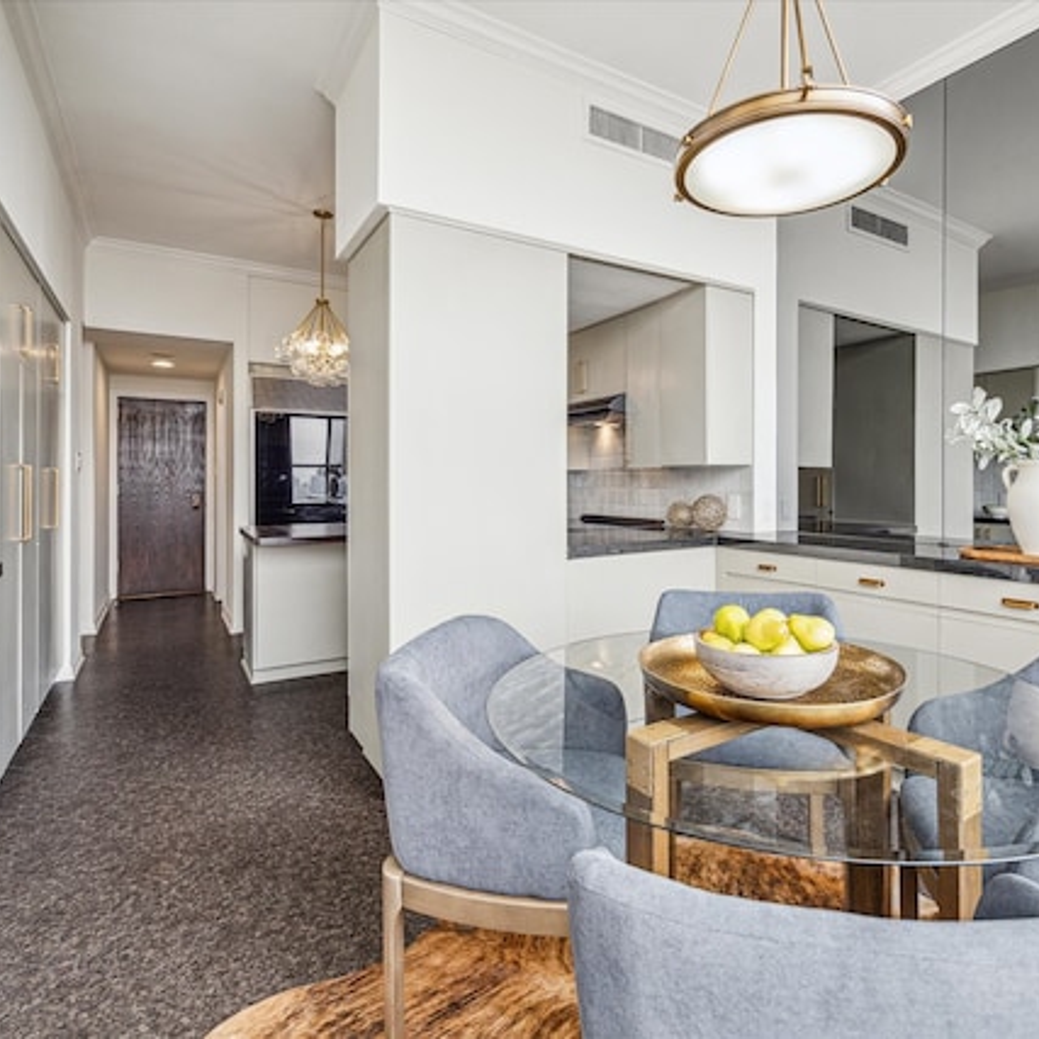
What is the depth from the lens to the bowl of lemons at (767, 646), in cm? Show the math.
Edges: (694, 642), (836, 665)
True size parallel to the image plane ≈ 26.0 cm
Size in the image = sqrt((836 - 694)^2 + (665 - 642)^2) = 144 px
Focal length ≈ 730 px
Distance = focal length * true size / size in the image = 730 * 26.0 / 144 = 131.8 cm
